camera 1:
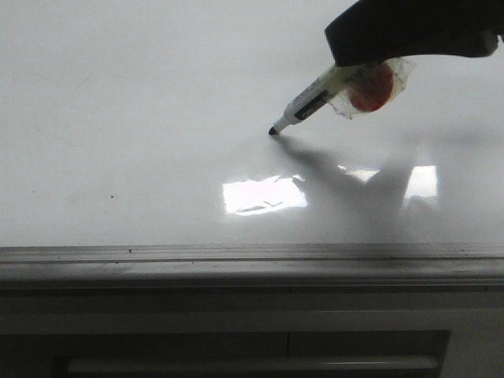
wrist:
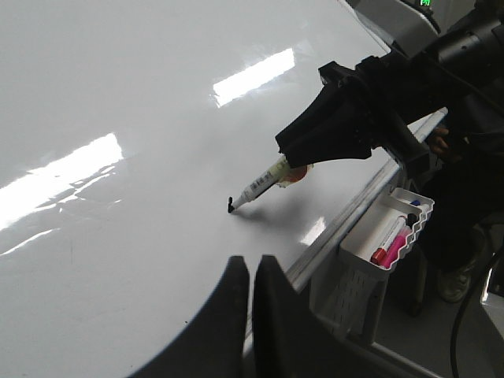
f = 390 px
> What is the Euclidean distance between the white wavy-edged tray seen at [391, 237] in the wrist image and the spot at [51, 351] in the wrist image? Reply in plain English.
The direct distance between the white wavy-edged tray seen at [391, 237] in the wrist image and the spot at [51, 351] in the wrist image works out to 56.2 centimetres.
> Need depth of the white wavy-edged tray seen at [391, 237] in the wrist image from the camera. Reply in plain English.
The camera is separated from the white wavy-edged tray seen at [391, 237] in the wrist image by 67.0 centimetres.
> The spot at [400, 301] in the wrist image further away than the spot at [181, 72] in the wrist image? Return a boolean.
True
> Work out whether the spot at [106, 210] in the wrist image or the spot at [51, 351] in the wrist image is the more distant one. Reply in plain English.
Comparing the spot at [51, 351] in the wrist image and the spot at [106, 210] in the wrist image, the more distant object is the spot at [106, 210] in the wrist image.
